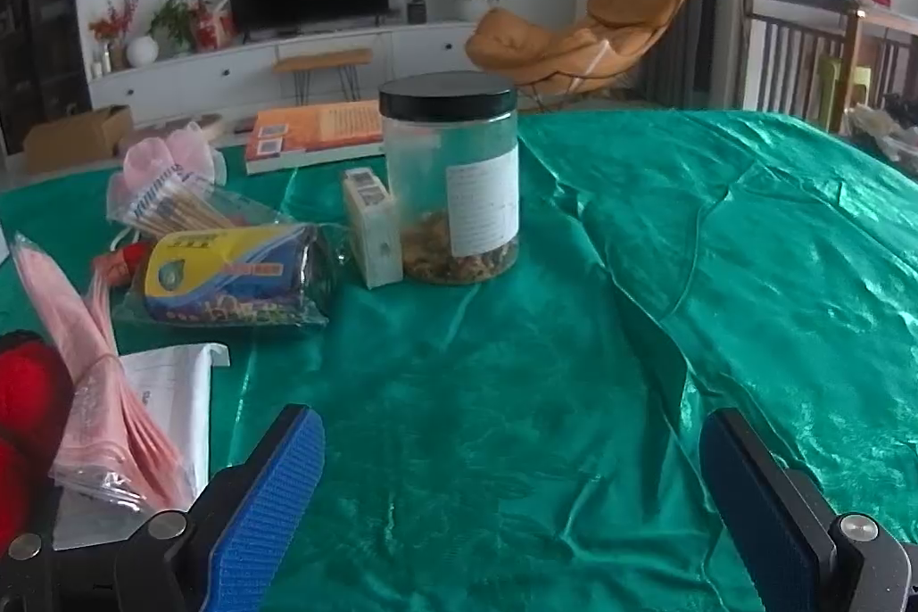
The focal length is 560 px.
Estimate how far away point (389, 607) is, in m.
0.122
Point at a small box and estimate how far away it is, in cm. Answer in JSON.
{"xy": [90, 137], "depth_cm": 241.9}
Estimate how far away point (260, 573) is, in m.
0.078
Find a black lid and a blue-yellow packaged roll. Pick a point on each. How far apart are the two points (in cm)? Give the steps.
Black lid: pixel (442, 97), depth ≈ 22.5 cm
Blue-yellow packaged roll: pixel (268, 274), depth ≈ 20.3 cm
Difference in the image plane ≈ 9.9 cm
Depth difference = 22.5 - 20.3 = 2.2 cm
Distance = sqrt(difference in the image plane^2 + depth difference^2) = sqrt(9.9^2 + 2.2^2) = 10.1 cm
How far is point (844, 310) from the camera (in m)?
0.245
